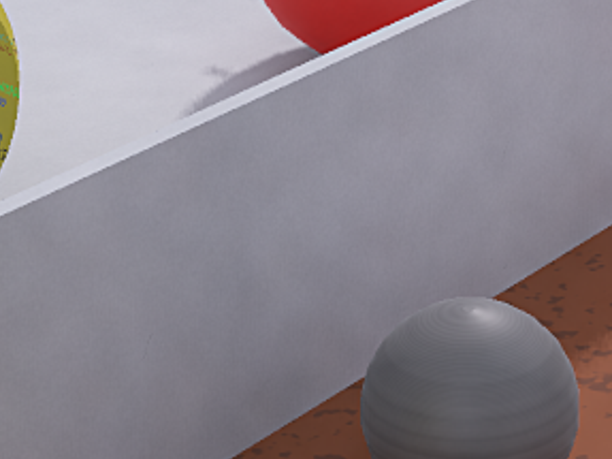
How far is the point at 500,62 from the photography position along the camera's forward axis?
1.828ft

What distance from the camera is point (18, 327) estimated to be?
0.458 metres

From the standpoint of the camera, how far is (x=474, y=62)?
549mm

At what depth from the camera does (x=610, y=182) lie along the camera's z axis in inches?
23.90

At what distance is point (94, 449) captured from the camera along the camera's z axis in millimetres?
483

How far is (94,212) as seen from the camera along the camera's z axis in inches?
18.37

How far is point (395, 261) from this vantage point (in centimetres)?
54.5
